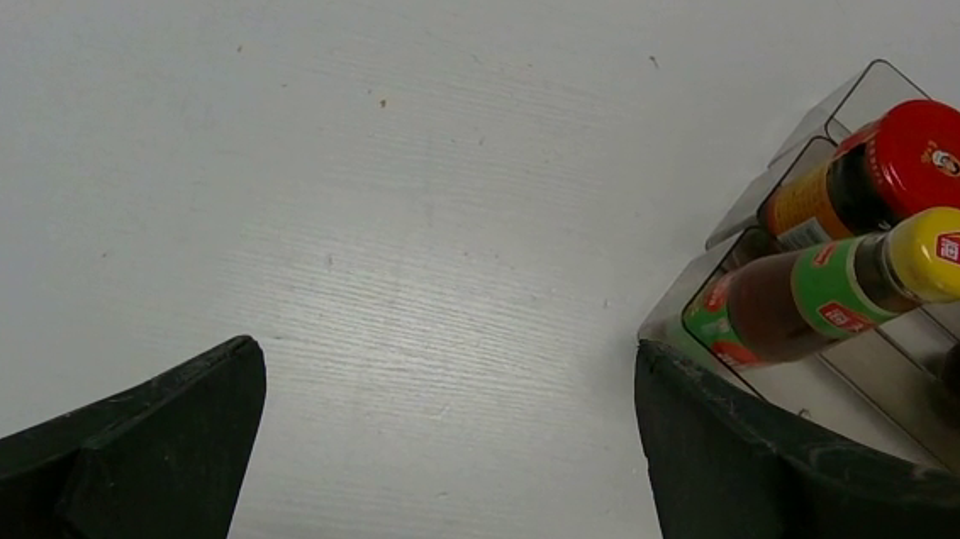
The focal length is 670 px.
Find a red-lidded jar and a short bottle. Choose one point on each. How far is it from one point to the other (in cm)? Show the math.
Red-lidded jar: pixel (918, 160), depth: about 30.2 cm
Short bottle: pixel (786, 305), depth: about 28.7 cm
Difference in the image plane: about 9.5 cm
Depth difference = 30.2 - 28.7 = 1.5 cm
Distance = sqrt(difference in the image plane^2 + depth difference^2) = sqrt(9.5^2 + 1.5^2) = 9.6 cm
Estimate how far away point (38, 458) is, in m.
0.08
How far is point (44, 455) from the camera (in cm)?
8.1
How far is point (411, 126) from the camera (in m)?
0.41
